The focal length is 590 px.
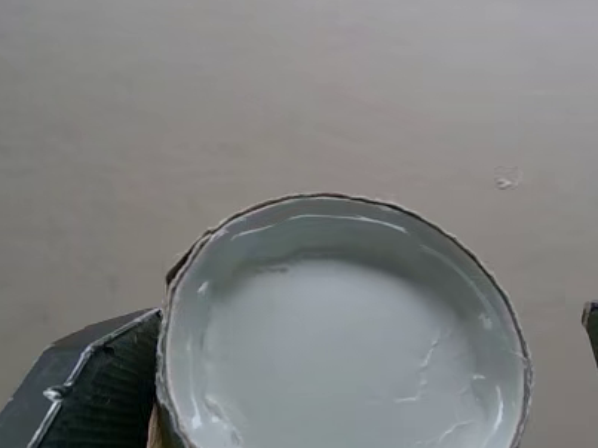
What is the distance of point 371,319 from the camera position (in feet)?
0.302

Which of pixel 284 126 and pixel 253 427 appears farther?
pixel 284 126

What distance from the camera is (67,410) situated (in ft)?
0.221

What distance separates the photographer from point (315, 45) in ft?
0.822

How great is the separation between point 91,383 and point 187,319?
1.7 centimetres

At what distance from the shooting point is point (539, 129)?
23.2 centimetres

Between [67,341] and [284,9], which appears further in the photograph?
[284,9]

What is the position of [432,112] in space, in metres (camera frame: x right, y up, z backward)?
(0.053, 0.044, -0.231)

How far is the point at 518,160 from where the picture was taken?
0.717ft

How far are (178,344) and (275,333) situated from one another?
1.4 centimetres

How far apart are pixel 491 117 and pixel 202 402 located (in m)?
0.191

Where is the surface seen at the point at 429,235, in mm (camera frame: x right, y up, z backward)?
(22, -2, -97)

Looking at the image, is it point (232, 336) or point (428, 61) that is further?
point (428, 61)

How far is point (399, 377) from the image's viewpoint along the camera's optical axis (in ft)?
0.285

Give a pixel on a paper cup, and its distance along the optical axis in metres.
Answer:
[336, 417], 0.082 metres

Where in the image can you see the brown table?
[33, 113]

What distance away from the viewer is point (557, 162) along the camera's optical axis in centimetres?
22.1

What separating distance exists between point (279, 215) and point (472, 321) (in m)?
0.036

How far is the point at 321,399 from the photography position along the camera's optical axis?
83mm
